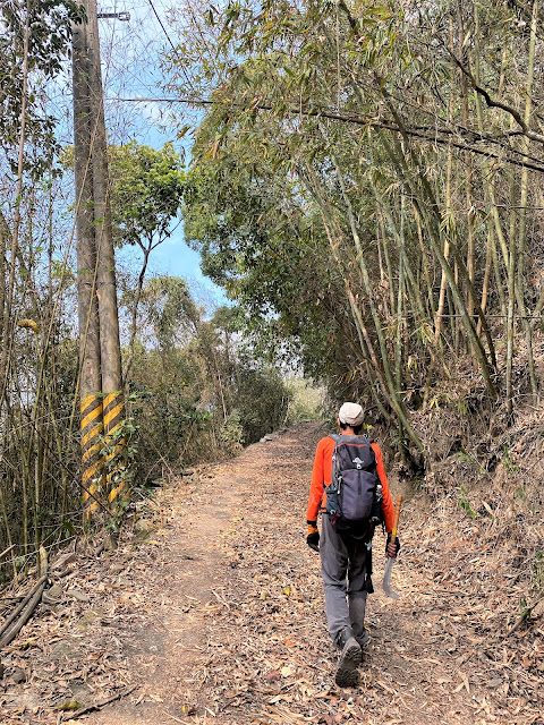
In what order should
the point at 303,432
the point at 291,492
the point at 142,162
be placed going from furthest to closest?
the point at 303,432
the point at 142,162
the point at 291,492

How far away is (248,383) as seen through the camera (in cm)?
1691

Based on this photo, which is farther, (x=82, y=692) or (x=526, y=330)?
(x=526, y=330)

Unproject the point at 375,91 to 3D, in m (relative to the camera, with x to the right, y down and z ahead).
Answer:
(0.69, -1.82, 3.60)

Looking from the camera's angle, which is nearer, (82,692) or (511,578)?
(82,692)

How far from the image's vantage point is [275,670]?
3096mm

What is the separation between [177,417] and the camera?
30.6 ft

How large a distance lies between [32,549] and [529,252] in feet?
20.3

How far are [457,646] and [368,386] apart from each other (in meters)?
4.55

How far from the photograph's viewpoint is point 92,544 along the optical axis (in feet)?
16.4

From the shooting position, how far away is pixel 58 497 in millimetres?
4836

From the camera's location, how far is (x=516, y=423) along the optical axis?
4.88 metres

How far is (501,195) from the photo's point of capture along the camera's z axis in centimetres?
561

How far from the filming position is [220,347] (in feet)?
50.6

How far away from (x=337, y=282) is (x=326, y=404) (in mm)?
5540

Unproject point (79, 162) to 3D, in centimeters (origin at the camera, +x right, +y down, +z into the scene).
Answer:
(-192, -200, 539)

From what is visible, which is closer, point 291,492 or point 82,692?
point 82,692

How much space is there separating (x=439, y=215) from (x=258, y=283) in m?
5.12

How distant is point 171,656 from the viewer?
10.8 feet

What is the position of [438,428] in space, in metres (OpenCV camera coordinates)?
(1.81, 0.72, 5.86)

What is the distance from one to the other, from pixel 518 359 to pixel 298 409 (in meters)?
16.5

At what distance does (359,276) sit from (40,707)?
212 inches

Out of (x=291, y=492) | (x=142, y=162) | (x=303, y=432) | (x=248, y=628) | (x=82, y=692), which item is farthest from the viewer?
(x=303, y=432)
